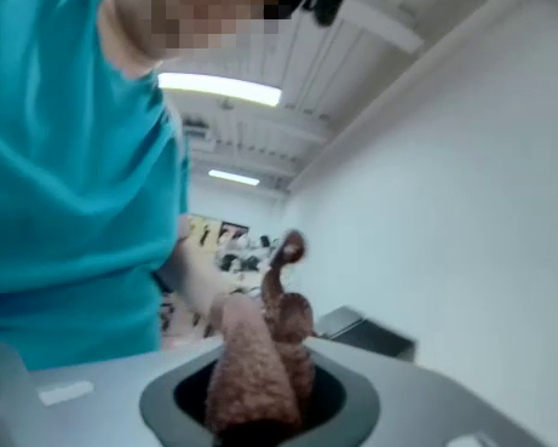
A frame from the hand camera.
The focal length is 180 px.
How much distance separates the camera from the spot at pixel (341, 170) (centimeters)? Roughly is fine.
220 cm, roughly.
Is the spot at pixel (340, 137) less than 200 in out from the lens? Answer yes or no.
yes
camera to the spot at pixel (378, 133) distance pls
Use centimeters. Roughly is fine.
Its depth is about 157 cm.
